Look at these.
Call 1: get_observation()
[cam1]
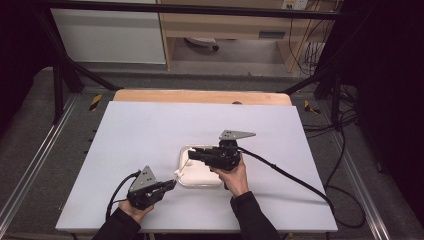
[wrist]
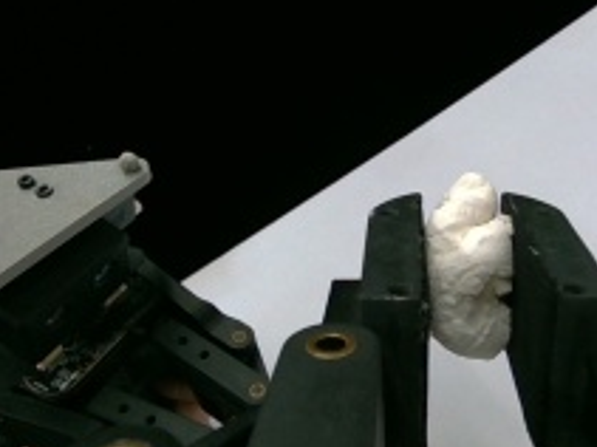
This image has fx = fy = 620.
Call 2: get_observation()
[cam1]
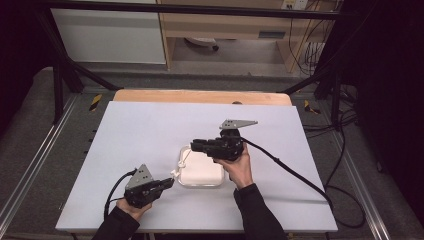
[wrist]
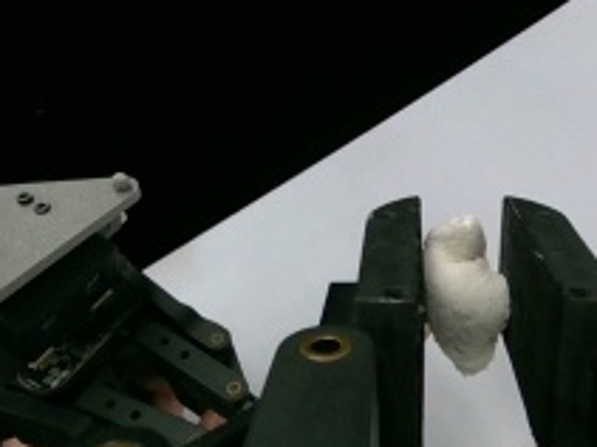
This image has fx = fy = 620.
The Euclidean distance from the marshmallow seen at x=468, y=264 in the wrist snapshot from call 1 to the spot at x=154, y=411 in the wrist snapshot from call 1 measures 5.6 in.
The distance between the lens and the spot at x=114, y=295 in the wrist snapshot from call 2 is 9.5 in.
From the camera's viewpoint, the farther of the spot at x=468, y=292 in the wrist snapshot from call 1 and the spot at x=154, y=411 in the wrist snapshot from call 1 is the spot at x=154, y=411 in the wrist snapshot from call 1.
